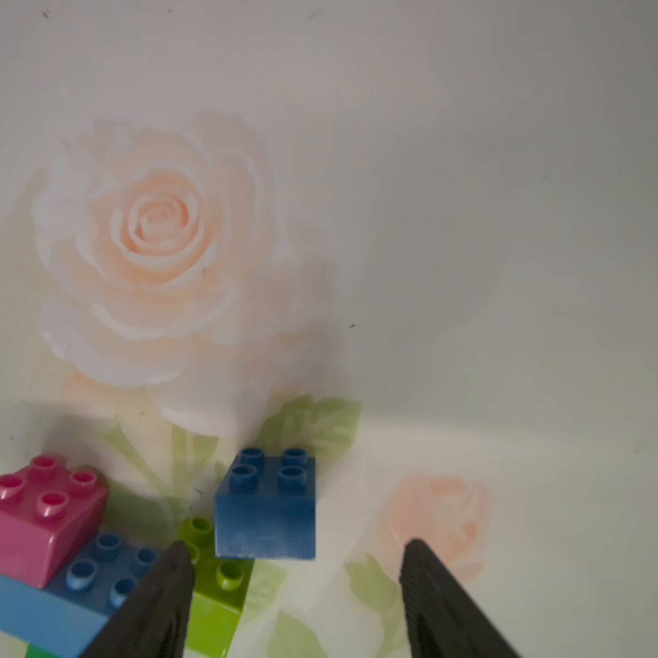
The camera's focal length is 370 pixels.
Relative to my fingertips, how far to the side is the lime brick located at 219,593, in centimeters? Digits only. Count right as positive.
-2.8

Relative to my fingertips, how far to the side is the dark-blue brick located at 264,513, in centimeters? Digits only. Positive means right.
-1.1

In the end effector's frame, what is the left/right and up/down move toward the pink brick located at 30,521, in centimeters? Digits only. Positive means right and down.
(-9.6, 2.4)

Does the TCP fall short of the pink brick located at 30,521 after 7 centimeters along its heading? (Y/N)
N

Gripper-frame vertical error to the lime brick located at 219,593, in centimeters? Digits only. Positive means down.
4.3

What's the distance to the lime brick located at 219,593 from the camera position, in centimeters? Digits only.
13.0

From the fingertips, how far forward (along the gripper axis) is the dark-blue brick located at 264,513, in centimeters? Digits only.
1.8

